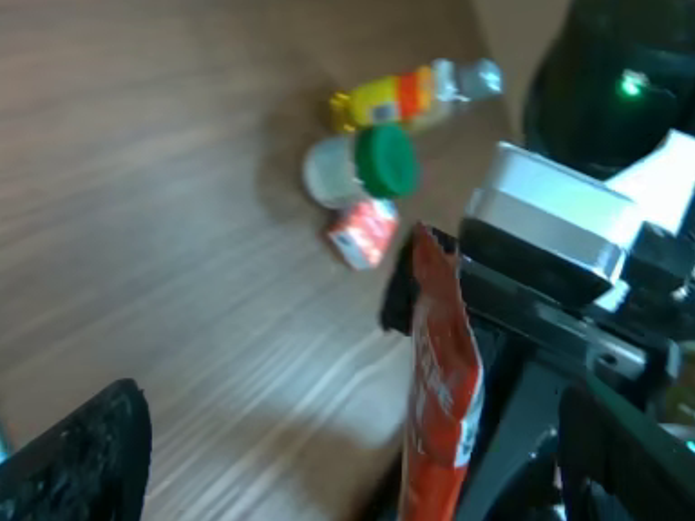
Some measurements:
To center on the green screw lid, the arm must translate right.
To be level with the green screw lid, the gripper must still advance 393mm.
